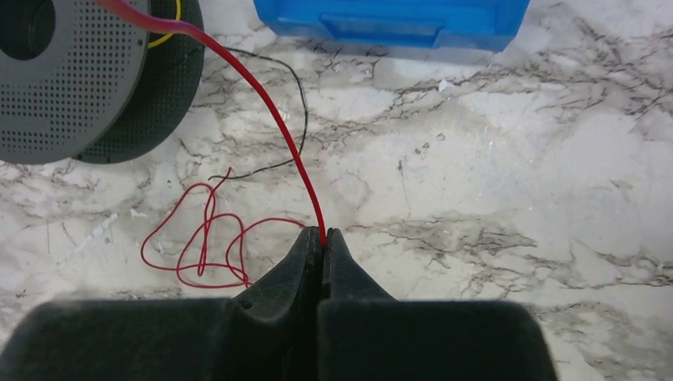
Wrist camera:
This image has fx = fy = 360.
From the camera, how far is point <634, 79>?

about 23.5 cm

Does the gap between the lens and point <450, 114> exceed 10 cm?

yes

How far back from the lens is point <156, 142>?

about 30.2 cm

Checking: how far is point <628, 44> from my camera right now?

about 23.4 cm

